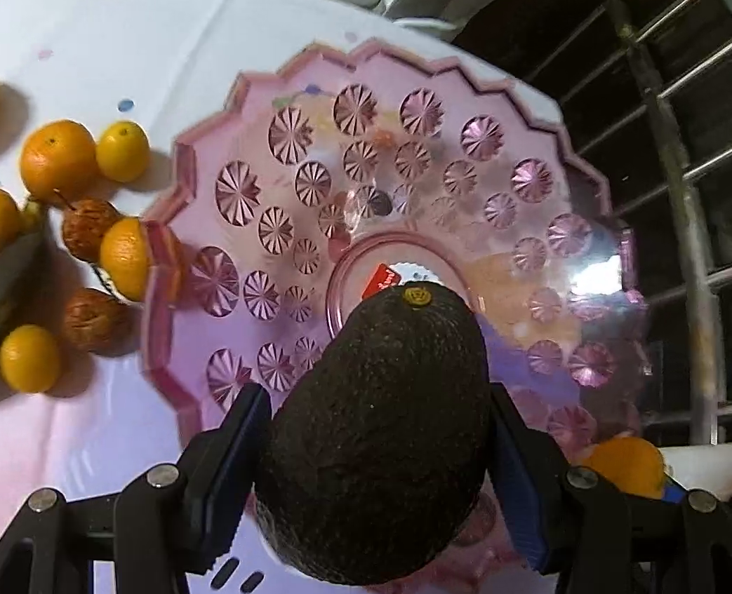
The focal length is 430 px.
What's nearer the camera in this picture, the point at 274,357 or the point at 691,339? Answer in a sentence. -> When the point at 274,357 and the point at 691,339 are compared by distance to the camera, the closer is the point at 274,357.
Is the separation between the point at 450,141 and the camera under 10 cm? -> no
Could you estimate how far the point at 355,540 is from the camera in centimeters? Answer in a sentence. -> The distance from the camera to the point at 355,540 comes out to 8.0 cm.
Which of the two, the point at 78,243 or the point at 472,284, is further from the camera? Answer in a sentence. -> Between the point at 78,243 and the point at 472,284, the greater distance from the camera belongs to the point at 472,284.
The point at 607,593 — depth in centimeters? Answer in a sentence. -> Looking through the camera, the point at 607,593 is about 4.4 cm away.
